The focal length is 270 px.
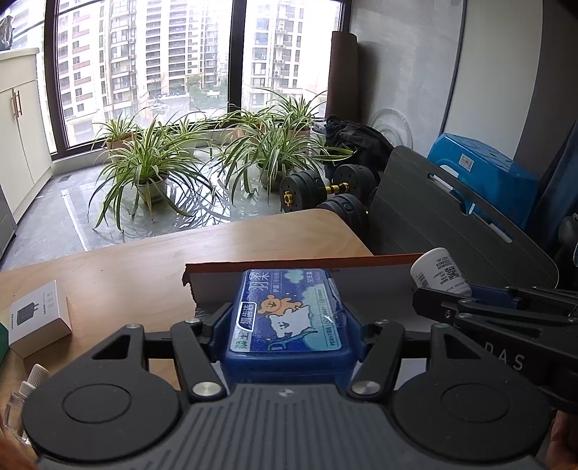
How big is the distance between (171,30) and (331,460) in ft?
5.888

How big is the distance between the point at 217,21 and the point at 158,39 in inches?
14.29

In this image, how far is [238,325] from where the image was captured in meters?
0.118

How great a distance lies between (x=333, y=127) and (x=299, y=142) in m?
0.281

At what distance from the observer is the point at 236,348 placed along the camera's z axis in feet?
0.346

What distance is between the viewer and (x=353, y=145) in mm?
1123

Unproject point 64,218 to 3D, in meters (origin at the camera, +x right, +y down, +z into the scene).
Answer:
(-1.034, -0.136, 0.924)

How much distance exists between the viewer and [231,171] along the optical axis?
95.5 centimetres

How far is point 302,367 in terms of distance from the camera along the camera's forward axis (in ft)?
0.340

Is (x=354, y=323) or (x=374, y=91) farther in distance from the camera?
(x=374, y=91)

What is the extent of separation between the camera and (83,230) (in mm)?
875

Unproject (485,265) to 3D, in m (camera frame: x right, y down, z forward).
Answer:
(0.444, 0.040, 0.489)

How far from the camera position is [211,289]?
0.222m

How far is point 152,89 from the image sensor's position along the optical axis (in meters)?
1.272

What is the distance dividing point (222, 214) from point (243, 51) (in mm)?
1081

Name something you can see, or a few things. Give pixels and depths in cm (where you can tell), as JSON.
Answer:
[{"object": "blue plastic case", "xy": [291, 318], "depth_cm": 12.4}, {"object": "white charger box", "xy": [40, 318]}, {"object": "table stand potted plants", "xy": [152, 162], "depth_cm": 88.8}, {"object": "small clear dropper bottle", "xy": [22, 398]}, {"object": "shallow orange-rimmed cardboard box", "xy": [379, 286], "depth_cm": 25.1}, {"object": "wooden table", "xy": [145, 260], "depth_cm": 27.0}]

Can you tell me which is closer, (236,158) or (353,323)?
(353,323)

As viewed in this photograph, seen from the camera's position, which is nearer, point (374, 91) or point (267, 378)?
point (267, 378)
